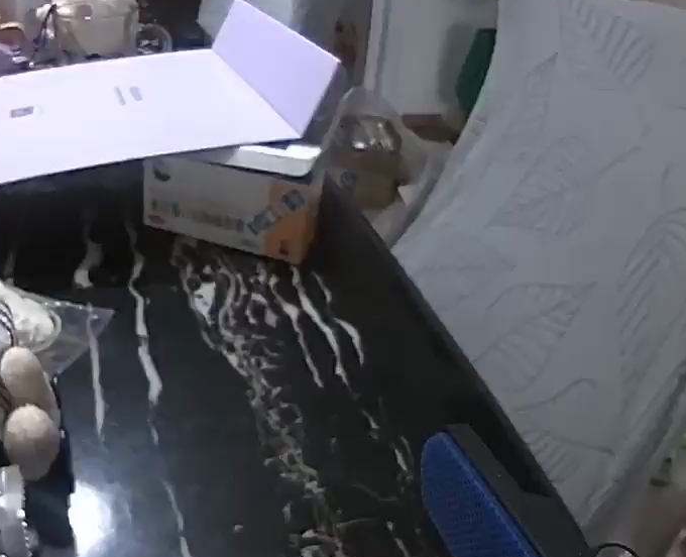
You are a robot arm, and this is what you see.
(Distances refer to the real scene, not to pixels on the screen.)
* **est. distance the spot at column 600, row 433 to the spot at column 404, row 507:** 30.7 cm
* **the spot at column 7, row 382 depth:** 21.4 cm
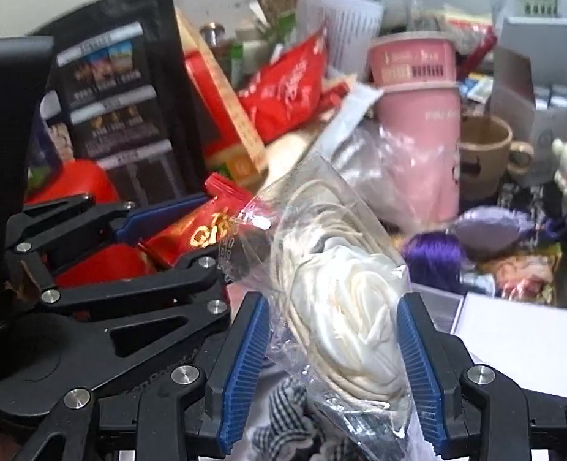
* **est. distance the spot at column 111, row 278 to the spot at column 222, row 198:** 15.1 cm
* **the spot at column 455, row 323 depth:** 21.3 cm
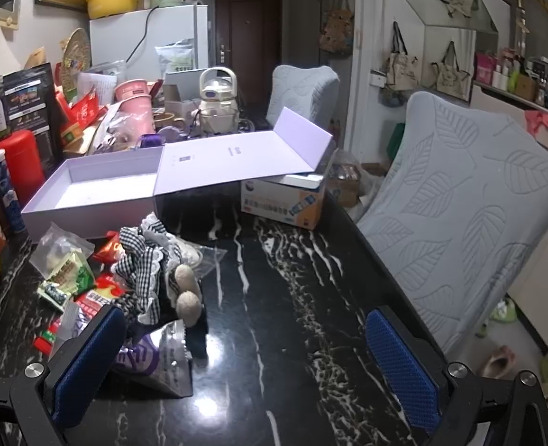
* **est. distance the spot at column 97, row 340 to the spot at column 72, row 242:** 29.3 cm
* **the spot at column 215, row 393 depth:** 21.0 cm
